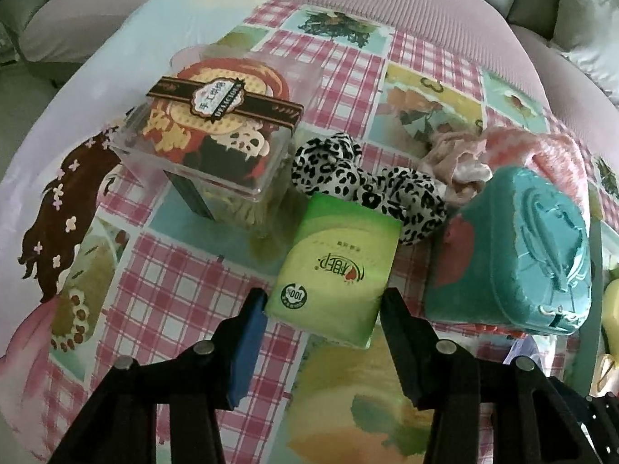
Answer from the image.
> What would you say the width of the green tissue pack is?
approx. 0.044 meters
> Give the depth of the small floral cloth relative to the camera.
approx. 0.151 meters
